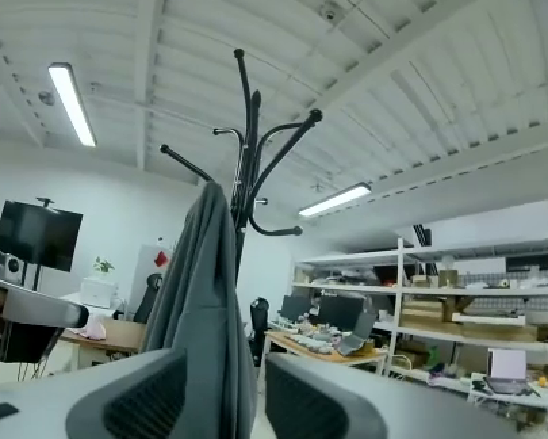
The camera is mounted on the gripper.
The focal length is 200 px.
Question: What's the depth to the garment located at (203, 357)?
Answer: Depth: 18.1 centimetres.

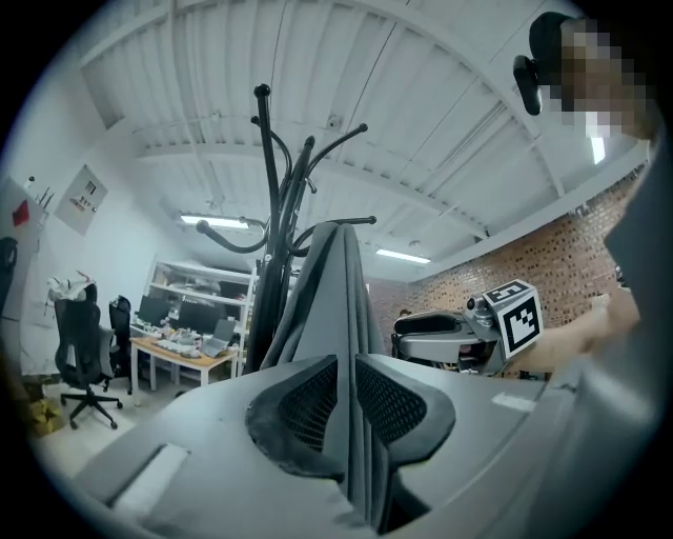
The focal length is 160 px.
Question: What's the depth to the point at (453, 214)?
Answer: Depth: 198.3 centimetres.

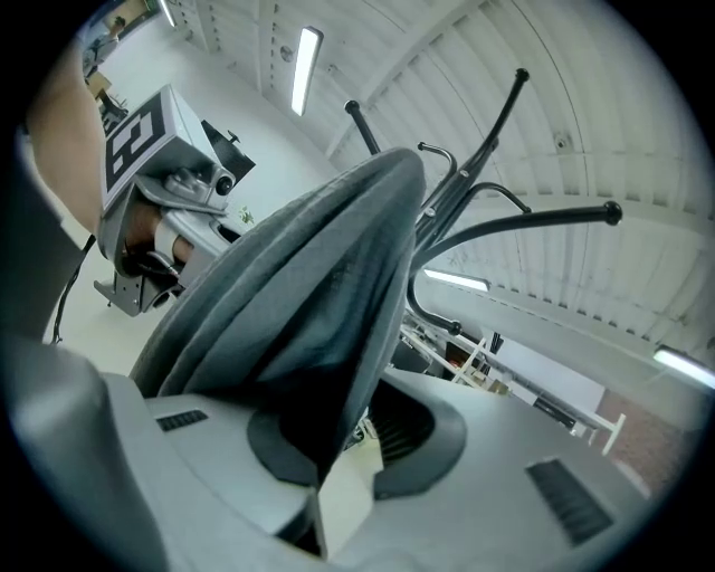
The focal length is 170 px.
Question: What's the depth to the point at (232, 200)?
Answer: Depth: 211.8 centimetres.

